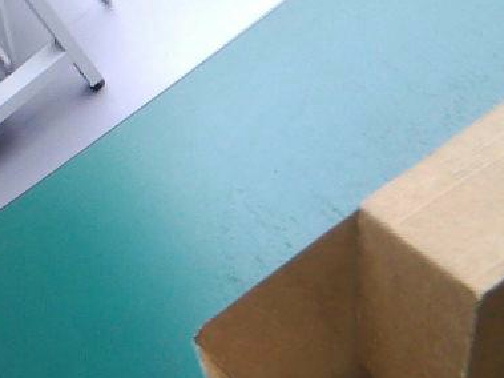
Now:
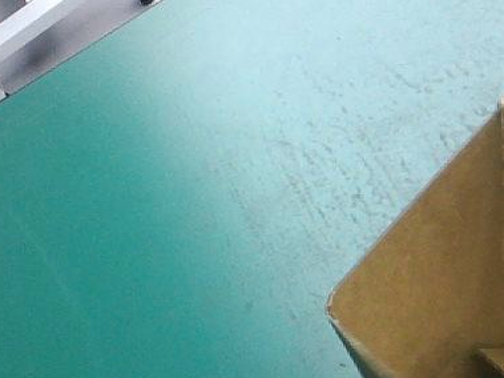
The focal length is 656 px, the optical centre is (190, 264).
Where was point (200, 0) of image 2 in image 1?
[143, 132]
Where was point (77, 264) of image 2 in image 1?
out of view
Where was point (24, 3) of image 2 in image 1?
out of view
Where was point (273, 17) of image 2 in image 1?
[214, 149]
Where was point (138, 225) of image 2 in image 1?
[103, 366]
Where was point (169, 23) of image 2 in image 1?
[116, 156]
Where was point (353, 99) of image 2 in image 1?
[295, 229]
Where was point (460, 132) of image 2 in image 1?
hidden
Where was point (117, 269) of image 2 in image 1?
out of view
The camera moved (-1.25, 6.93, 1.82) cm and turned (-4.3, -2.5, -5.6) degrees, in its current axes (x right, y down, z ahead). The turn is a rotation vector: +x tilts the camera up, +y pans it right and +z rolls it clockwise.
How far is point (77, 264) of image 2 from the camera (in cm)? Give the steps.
Match in image 1: out of view, so can't triangulate
Depth by eye ≈ 54.4 cm
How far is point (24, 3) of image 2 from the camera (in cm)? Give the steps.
Match in image 1: out of view, so can't triangulate
Depth by eye ≈ 225.9 cm
